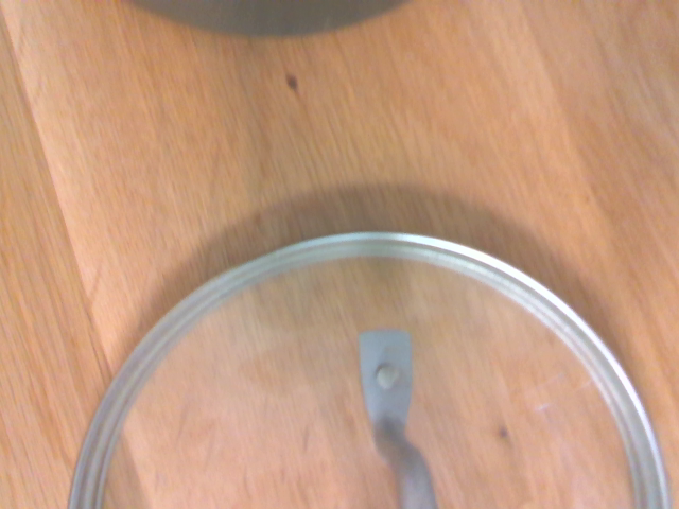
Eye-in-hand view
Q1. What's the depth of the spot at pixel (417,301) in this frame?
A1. 20.9 cm.

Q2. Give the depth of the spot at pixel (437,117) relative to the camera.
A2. 20.8 cm.

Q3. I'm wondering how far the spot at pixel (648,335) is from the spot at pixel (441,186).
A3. 8.1 cm.

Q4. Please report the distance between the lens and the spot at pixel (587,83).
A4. 21.1 cm.

